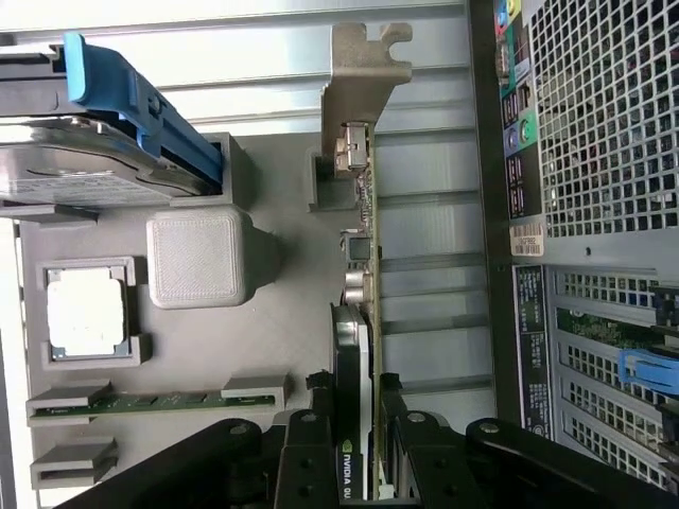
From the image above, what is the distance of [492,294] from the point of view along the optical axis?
25.3 cm

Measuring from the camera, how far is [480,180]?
253 mm

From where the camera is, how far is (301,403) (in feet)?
0.860

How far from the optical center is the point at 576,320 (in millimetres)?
223

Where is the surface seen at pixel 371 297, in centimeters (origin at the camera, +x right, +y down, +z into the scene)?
(1.2, 1.3, 14.7)

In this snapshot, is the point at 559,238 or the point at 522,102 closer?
the point at 559,238

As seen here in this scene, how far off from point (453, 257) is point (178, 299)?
0.191 metres

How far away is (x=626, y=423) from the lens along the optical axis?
0.179 meters

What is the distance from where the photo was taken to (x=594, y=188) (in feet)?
0.558

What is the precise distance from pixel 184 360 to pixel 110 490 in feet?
0.630

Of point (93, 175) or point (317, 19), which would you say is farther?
point (317, 19)

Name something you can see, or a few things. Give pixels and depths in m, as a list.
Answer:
- green memory stick (158,402): 0.244 m
- grey block (196,255): 0.118 m
- hard drive (74,159): 0.133 m
- processor (88,312): 0.241 m
- gpu (354,318): 0.146 m

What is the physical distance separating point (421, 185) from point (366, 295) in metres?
0.136

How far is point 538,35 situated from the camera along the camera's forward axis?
20.2 cm

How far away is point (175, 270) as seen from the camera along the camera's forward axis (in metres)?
0.119

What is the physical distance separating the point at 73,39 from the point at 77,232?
0.189m

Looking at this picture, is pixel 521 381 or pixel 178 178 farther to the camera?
pixel 521 381

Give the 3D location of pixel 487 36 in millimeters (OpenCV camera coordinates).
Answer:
(88, -133, 246)
